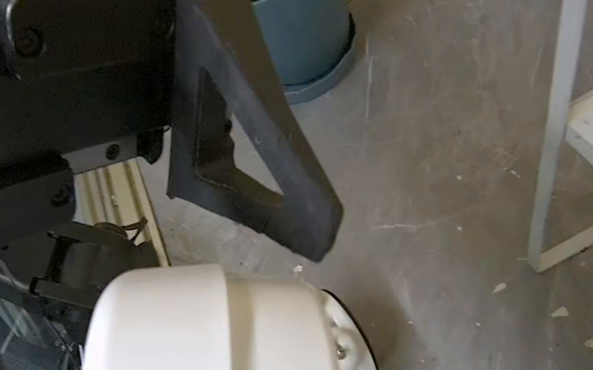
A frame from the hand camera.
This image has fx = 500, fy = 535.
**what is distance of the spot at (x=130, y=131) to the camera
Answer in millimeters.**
147 mm

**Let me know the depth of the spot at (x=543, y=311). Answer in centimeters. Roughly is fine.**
41 cm

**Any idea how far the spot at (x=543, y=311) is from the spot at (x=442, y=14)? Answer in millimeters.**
328 mm

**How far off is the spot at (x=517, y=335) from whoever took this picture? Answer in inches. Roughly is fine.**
16 in

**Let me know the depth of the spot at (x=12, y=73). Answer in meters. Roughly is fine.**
0.11 m

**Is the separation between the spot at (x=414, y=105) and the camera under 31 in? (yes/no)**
Yes

